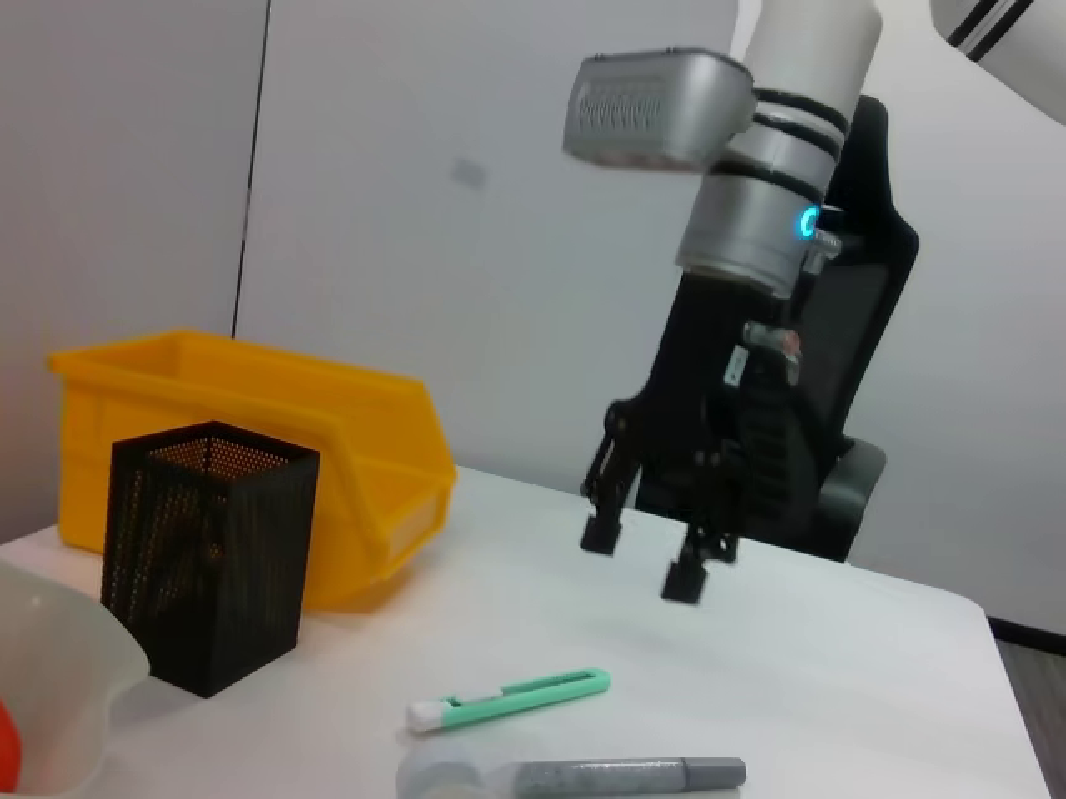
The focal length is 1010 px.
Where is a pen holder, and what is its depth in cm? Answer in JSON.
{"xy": [209, 500], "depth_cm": 46.1}
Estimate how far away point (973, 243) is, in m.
2.255
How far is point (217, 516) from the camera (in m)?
0.461
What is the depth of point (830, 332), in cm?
166.9
